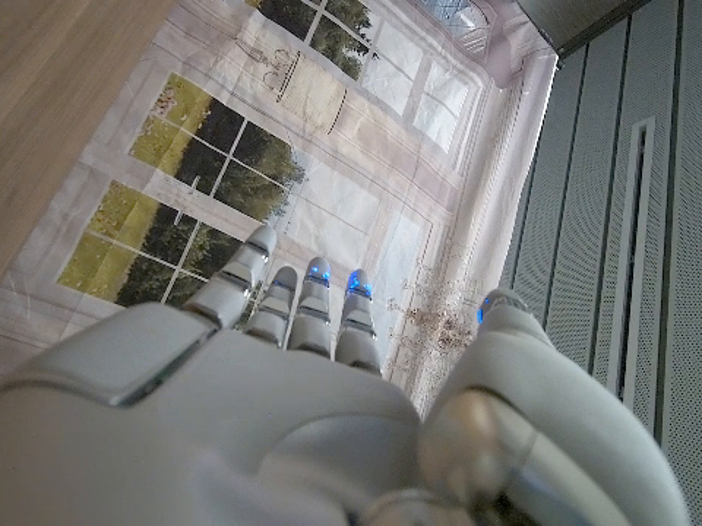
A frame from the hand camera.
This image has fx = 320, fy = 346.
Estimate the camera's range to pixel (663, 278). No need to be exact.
44 inches.
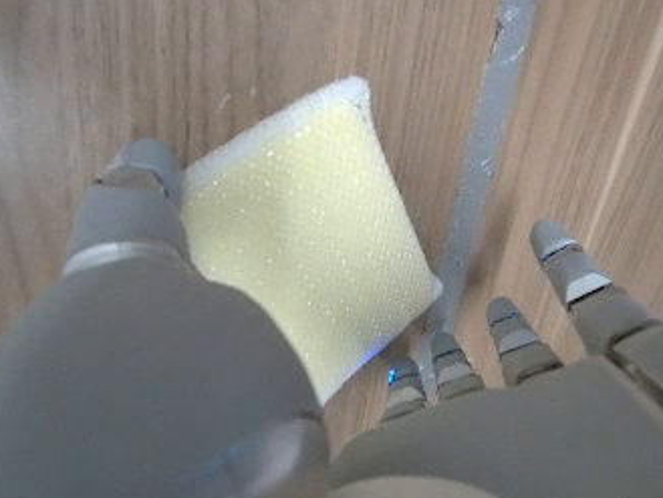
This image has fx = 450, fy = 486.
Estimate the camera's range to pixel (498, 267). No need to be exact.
9 inches.
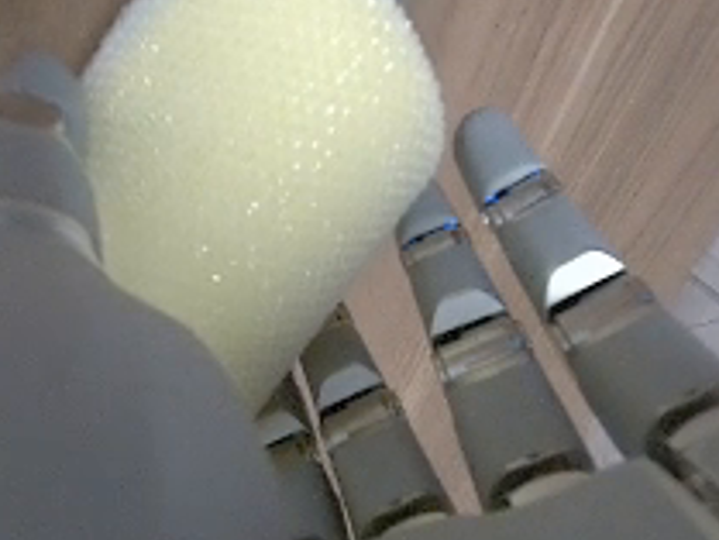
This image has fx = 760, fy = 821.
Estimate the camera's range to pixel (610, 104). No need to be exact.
12 inches.
